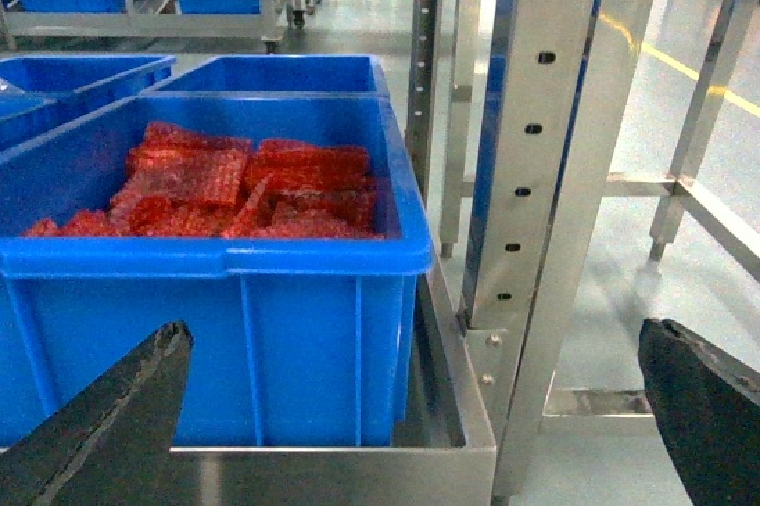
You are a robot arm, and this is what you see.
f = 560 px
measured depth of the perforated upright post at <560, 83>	37.0 centimeters
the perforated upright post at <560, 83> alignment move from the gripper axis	right by 12.0 centimeters and down by 3.7 centimeters
